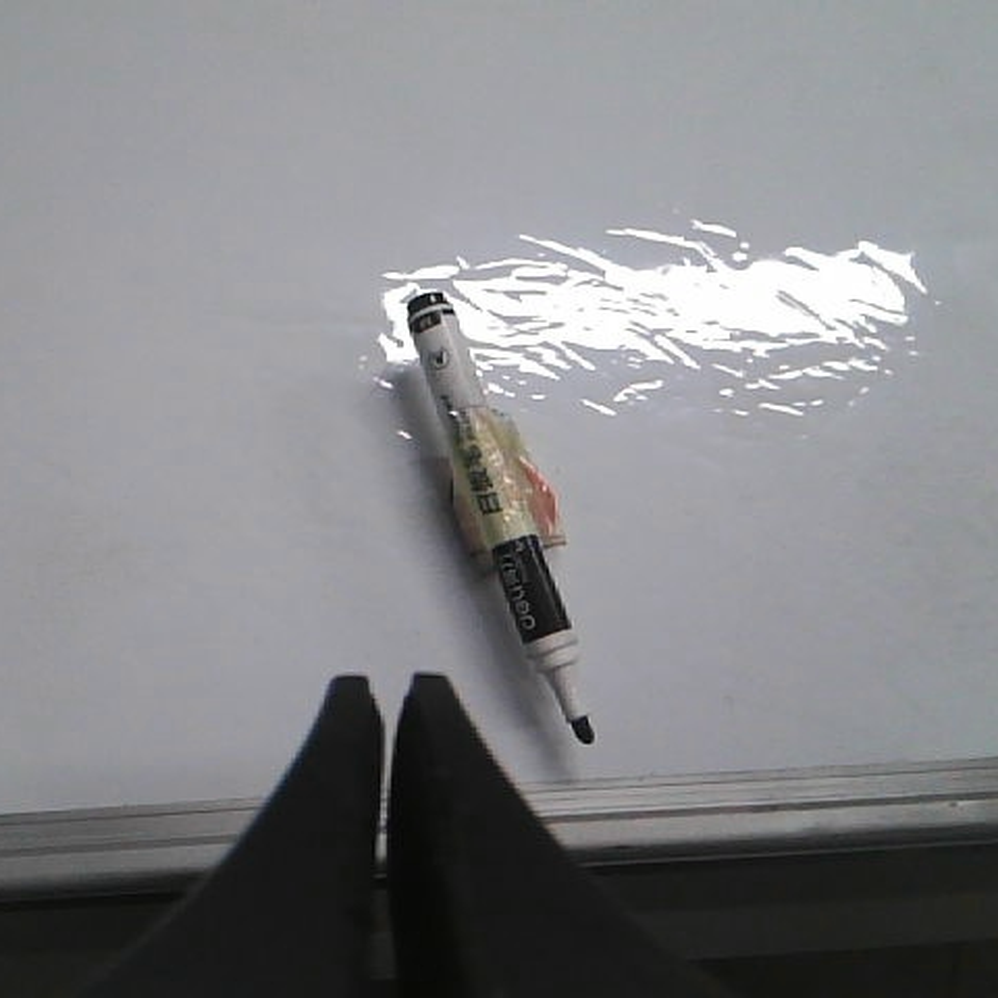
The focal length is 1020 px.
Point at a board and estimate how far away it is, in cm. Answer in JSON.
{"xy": [36, 416], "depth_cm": 31.9}
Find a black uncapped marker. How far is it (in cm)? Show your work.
Pixel: (495, 510)
Edges: (414, 297), (593, 738)
Apparent size = √((593 - 414)² + (738 - 297)²) = 476 px
Actual size ≈ 13.6 cm
Distance = focal length × actual size / apparent size = 1020 × 13.6 / 476 = 29.1 cm
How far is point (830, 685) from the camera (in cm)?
30.1
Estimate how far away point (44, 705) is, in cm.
28.7
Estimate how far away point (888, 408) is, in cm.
33.4
